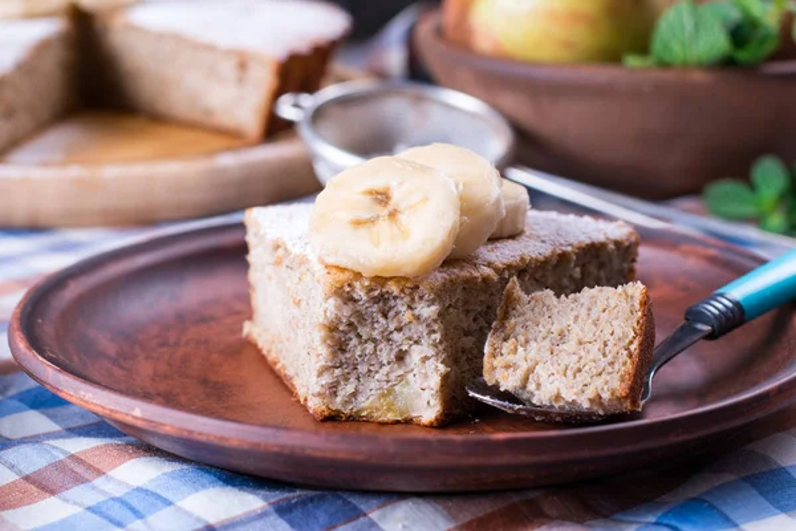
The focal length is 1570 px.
For a 5 cm opening, is the round banana slice located at x=386, y=218 narrow enough? Reply YES or NO. -> YES
Can you estimate how wide the banana cake located at x=406, y=316 actually is (cm)? Round it. Just the number. -> 6
Measure how far the metal sieve located at x=390, y=122 and the banana cake located at x=406, y=316 are from each other. Give it in cm. Round it. Just the number. -> 24
how long the cake slice on fork located at x=573, y=348 in real life
Give it in cm. Round it. Just the number. -> 4
Tell me the distance from the camera to the metal sieve. Give it in cm. Round it. Just the number. -> 57
